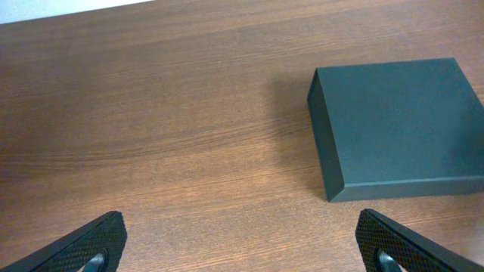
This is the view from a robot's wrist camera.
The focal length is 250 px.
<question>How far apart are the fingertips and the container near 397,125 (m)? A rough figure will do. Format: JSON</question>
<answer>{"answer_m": 0.30}</answer>
